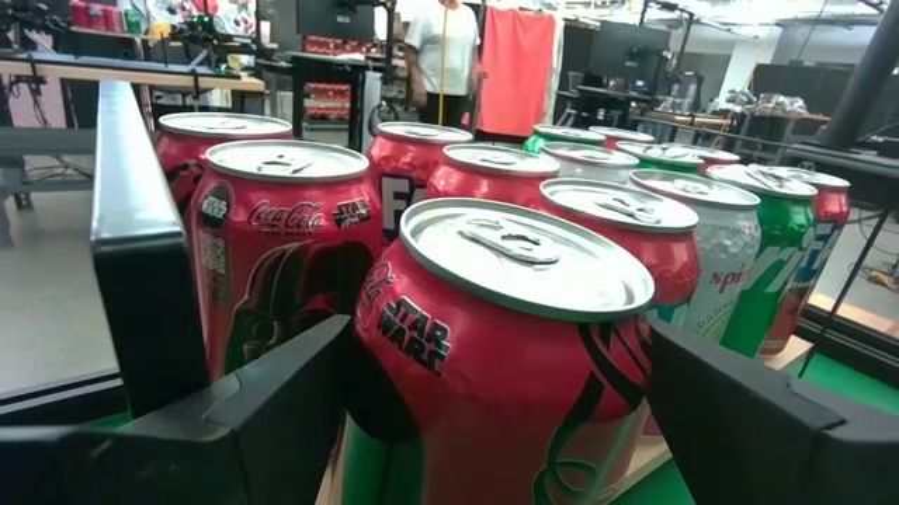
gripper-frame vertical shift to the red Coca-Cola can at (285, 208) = 2.3 cm up
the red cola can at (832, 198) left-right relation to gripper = right
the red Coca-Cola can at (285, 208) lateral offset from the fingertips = 6.0 cm to the left
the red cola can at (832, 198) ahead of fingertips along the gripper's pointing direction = 15.8 cm
